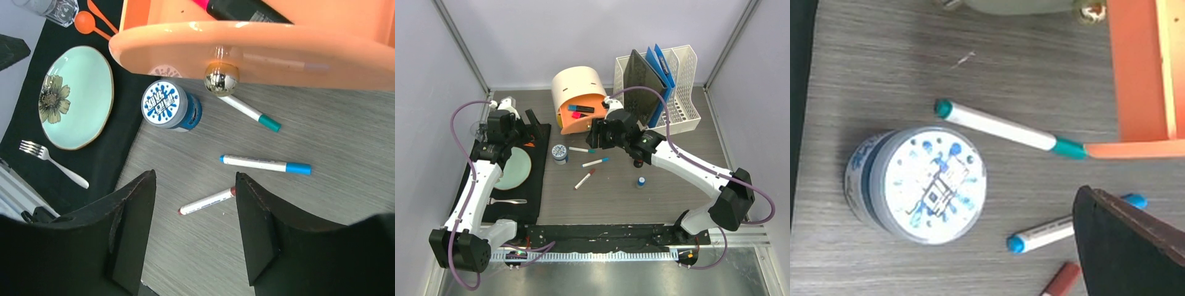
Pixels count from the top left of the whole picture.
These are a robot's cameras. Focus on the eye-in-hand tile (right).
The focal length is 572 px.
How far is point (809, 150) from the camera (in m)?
0.352
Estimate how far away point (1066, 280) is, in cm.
41.0
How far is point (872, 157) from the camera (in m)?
0.316
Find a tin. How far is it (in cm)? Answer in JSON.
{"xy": [918, 185], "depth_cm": 30.4}
